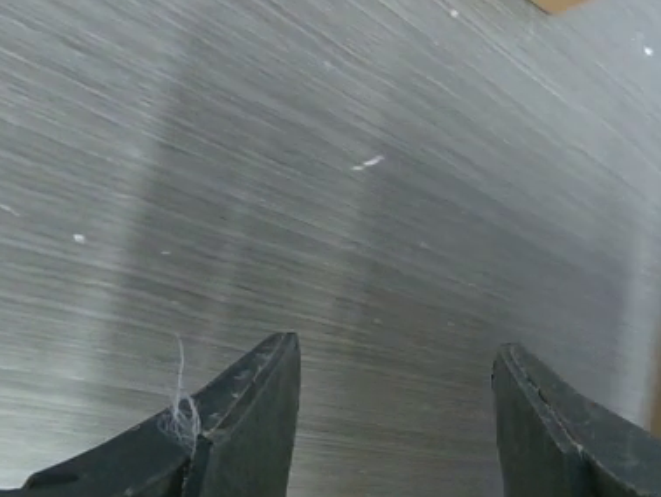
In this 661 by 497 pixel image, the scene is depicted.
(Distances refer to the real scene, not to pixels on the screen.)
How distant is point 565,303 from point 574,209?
72 millimetres

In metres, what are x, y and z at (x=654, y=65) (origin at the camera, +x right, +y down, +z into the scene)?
(0.291, -0.165, 0.592)

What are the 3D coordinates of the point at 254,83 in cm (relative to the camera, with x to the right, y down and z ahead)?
(-3.6, -7.9, 33.4)

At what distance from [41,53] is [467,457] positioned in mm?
321

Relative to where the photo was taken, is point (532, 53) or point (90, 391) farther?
point (532, 53)

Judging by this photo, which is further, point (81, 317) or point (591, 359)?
point (591, 359)

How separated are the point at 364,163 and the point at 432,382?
13.6 centimetres

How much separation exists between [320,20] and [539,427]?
0.994ft

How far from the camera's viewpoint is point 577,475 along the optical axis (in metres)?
0.075

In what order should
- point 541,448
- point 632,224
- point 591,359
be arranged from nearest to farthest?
1. point 541,448
2. point 591,359
3. point 632,224

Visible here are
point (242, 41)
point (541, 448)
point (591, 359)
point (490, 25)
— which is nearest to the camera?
point (541, 448)

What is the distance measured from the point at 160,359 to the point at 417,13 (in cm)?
24.6

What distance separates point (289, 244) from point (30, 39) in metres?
0.140

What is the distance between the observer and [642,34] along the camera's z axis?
57.8cm

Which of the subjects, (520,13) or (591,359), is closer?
(520,13)

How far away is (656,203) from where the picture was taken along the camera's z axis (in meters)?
0.591

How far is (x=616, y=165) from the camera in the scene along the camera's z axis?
547mm

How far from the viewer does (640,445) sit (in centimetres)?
8.4

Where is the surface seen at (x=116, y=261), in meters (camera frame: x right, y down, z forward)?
(-0.087, 0.005, 0.291)

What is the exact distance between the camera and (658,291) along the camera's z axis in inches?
23.22

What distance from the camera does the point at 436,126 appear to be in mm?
412

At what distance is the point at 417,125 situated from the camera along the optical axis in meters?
0.401

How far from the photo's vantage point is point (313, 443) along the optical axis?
13.78 inches
